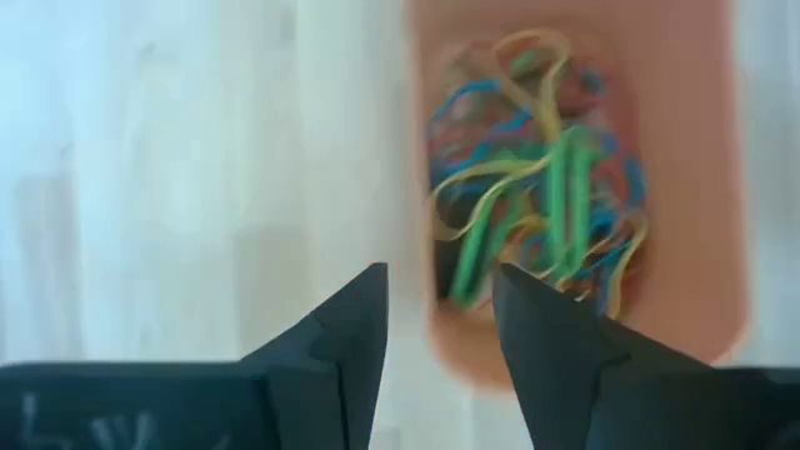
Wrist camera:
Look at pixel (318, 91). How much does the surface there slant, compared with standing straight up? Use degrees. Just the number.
90
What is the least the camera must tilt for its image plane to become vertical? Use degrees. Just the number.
87
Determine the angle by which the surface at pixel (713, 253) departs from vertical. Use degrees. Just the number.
8
